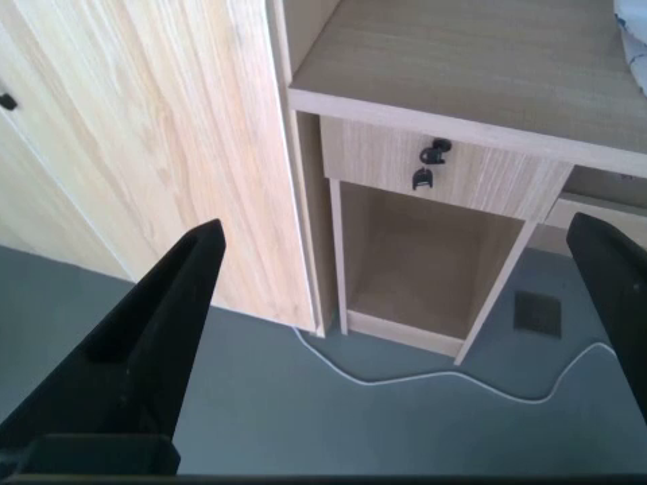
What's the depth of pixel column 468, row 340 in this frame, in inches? 34.9 in
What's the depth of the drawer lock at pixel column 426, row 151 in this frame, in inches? 19.2 in
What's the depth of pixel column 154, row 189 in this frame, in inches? 28.6 in
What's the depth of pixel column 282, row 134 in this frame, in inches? 21.2 in
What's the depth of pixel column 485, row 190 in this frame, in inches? 20.7 in
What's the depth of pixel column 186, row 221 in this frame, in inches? 30.4 in
